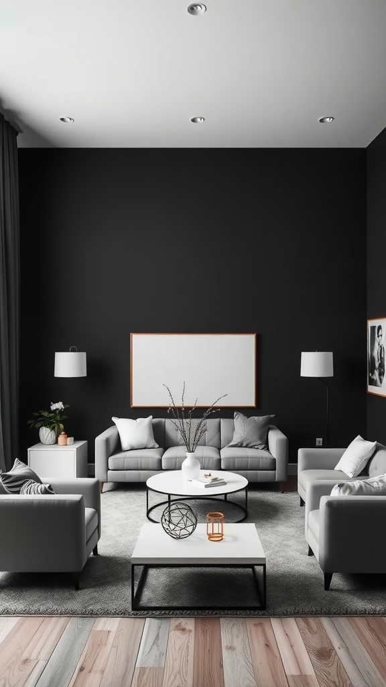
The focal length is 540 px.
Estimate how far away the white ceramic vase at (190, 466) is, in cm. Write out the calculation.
Opposite edges: (191, 452), (191, 481)
Physical span ≈ 24.8 cm
Apparent span = 481 − 452 = 29 px
Depth = focal length × physical span ÷ apparent span = 540 × 24.8 ÷ 29 = 461.8 cm
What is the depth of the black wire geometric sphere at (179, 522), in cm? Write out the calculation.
Opposite edges: (179, 501), (179, 539)
Physical span ≈ 25.8 cm
Apparent span = 539 − 501 = 38 px
Depth = focal length × physical span ÷ apparent span = 540 × 25.8 ÷ 38 = 366.6 cm
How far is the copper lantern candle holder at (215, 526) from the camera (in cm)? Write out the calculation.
Opposite edges: (215, 511), (214, 541)
Physical span ≈ 19.4 cm
Apparent span = √((215 − 214)² + (541 − 511)²) = 30 px
Depth = focal length × physical span ÷ apparent span = 540 × 19.4 ÷ 30 = 349.2 cm
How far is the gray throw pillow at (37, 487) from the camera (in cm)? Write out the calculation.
Opposite edges: (19, 491), (54, 491)
Physical span ≈ 23.1 cm
Apparent span = 54 − 19 = 35 px
Depth = focal length × physical span ÷ apparent span = 540 × 23.1 ÷ 35 = 356.4 cm
